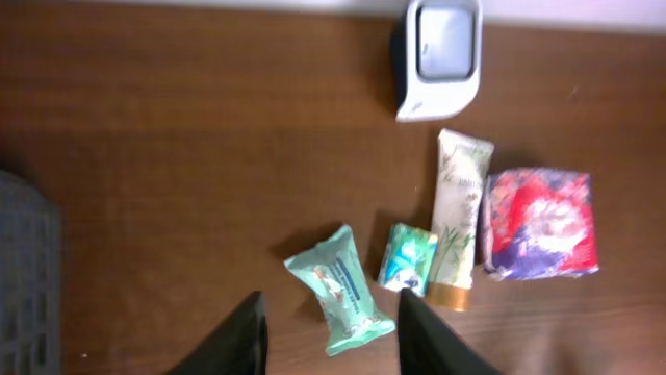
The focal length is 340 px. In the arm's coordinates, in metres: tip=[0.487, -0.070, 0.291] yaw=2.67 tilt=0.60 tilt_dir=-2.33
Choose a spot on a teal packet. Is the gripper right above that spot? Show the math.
Teal packet: at (325, 266)
Going straight down, the gripper lands at: (283, 246)
Gap right in the picture ≈ 0.043 m
Gap up in the picture ≈ -0.018 m
Picture right, in the arm's axes = (cos(yaw), sin(yaw)) = (cos(2.67), sin(2.67)) = (-0.891, 0.454)
Picture up, in the arm's axes = (-sin(yaw), cos(yaw)) = (-0.454, -0.891)
Move = gap right × picture right + gap up × picture up = 0.043 × (-0.891, 0.454) + (-0.018) × (-0.454, -0.891) = (-0.030, 0.036) m
Target = tip + move = (0.487, -0.070) + (-0.030, 0.036) = (0.457, -0.034) m
Distance to move = √((-0.030)² + 0.036²) = 0.047 m
Lined up (within 0.02 m)? 0.047 ≥ 0.02, so no
